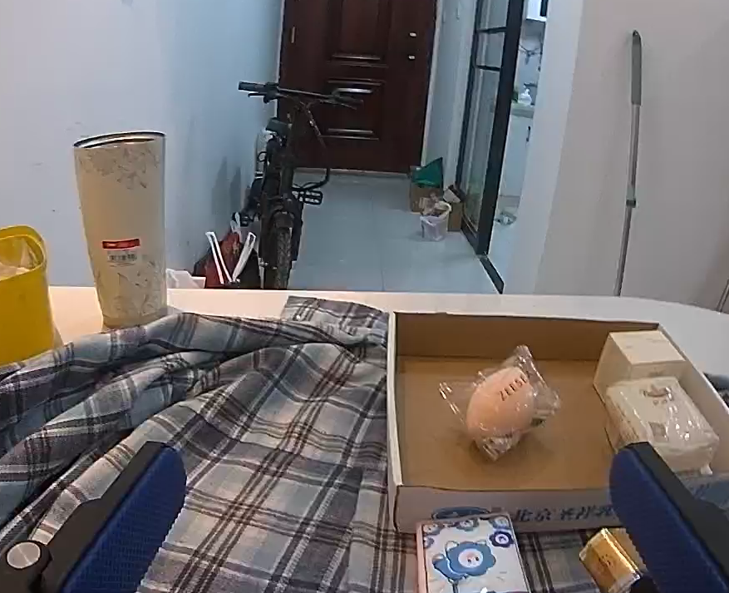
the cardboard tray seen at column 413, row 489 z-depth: 24 centimeters
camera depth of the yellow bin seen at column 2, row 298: 32 centimeters
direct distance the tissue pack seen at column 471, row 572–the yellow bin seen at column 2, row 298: 37 centimeters
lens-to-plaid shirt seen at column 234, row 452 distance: 31 centimeters
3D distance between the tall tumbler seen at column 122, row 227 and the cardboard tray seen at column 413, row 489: 31 centimeters
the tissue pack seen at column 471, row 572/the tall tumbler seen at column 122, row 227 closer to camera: the tissue pack
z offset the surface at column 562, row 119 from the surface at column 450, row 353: 102 centimeters
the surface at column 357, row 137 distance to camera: 404 centimeters
